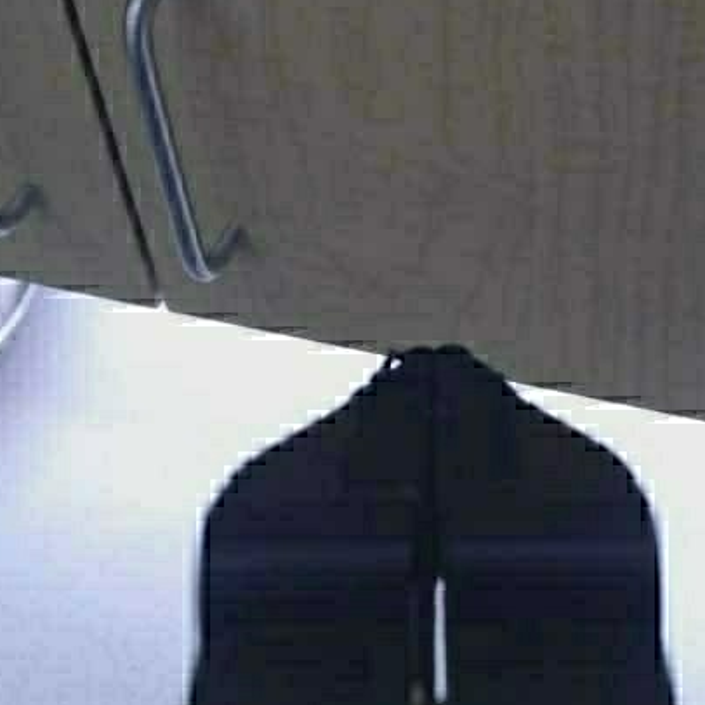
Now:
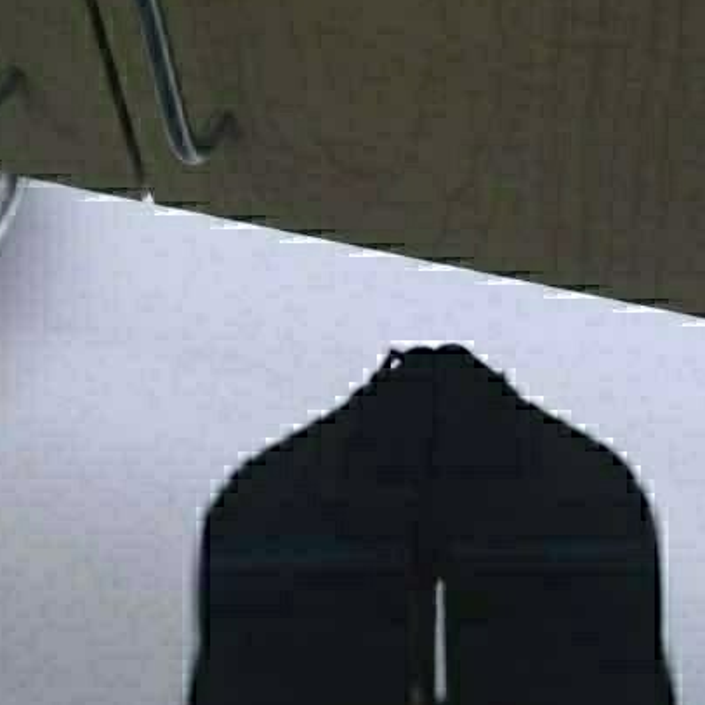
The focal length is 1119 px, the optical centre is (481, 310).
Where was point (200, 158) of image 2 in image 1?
[211, 272]
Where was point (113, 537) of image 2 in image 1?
[127, 620]
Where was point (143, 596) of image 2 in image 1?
[156, 681]
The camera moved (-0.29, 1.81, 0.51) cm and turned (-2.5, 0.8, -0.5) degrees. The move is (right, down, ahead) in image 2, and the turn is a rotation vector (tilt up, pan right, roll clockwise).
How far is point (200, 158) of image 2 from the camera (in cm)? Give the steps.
In image 1: (211, 272)
Lens distortion: small
Corrected for the turn = (211, 272) rotated by (2.5, -0.8, 0.5) degrees = (194, 220)
Parallax in y = 220 - 158 = 62 px
Pixels from centre = 220 - 310 = -90 px
Depth = (focal length × move down - pixels from centre × move ahead) / parallax = (1119 × 1.81 - (-90) × 0.51) / 62 = (2025.39 - (-45.9)) / 62 = 2071.29 / 62 = 33.4 cm
